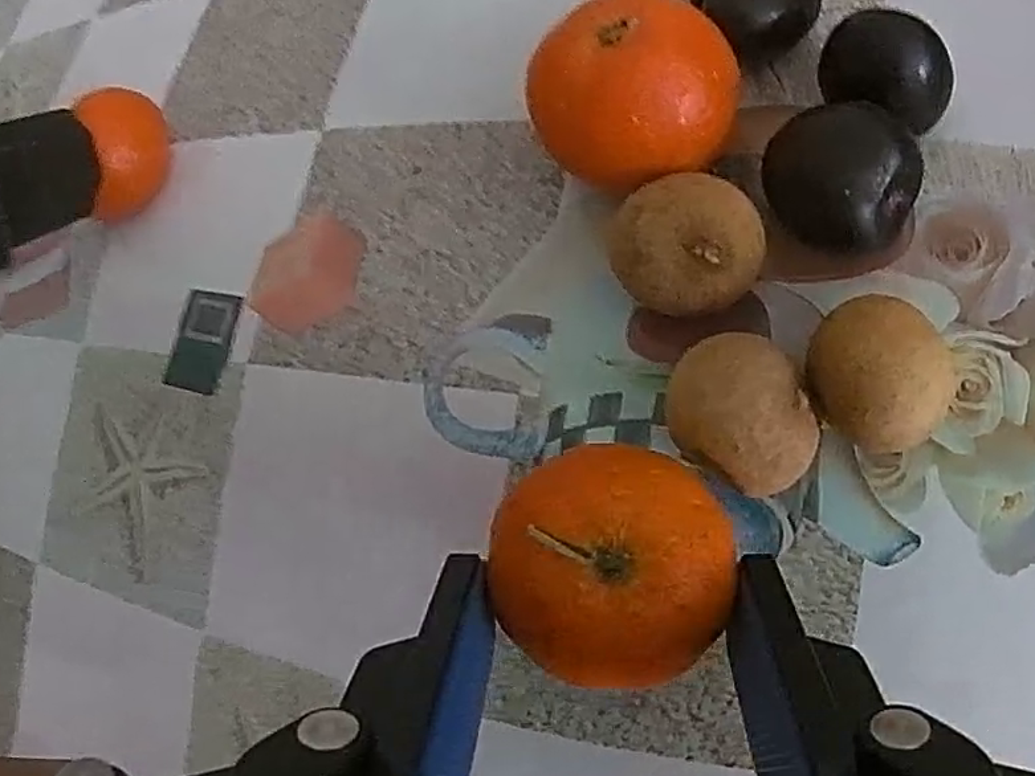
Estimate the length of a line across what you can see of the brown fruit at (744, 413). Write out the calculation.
Physical span ≈ 2.7 cm
Opposite edges: (684, 353), (805, 474)
Apparent span = √((805 − 684)² + (474 − 353)²) = 171 px
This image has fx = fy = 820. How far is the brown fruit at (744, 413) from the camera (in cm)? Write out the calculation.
Depth = focal length × physical span / apparent span = 820 × 2.7 / 171 = 12.9 cm
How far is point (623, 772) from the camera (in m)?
0.130
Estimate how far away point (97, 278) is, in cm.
19.4
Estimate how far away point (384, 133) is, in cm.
18.1
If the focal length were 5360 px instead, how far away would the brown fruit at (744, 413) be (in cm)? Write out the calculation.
Depth = focal length × physical span / apparent span = 5360 × 2.7 / 171 = 84.6 cm
